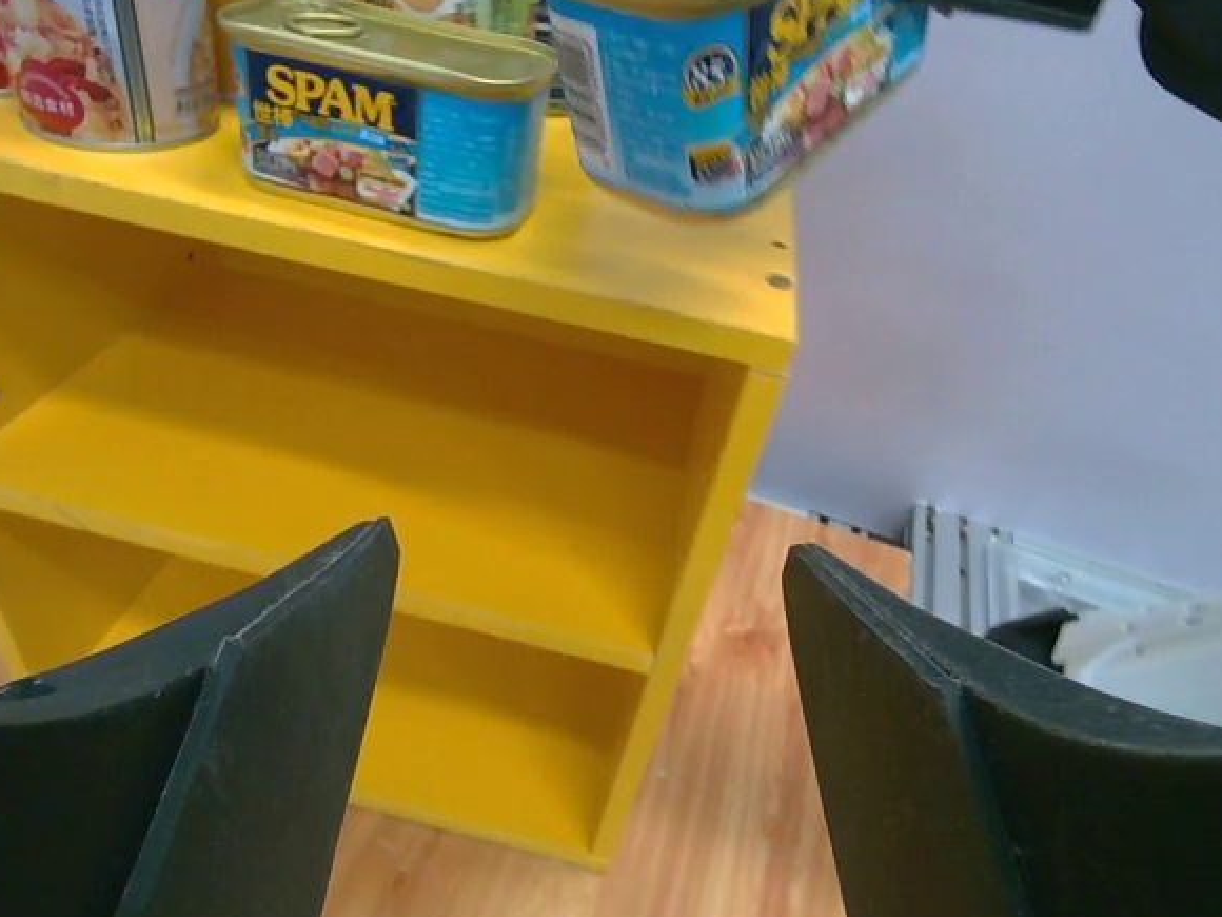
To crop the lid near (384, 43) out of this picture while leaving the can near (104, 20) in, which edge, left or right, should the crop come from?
right

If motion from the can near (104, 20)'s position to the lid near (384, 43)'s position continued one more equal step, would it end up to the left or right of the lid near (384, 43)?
right

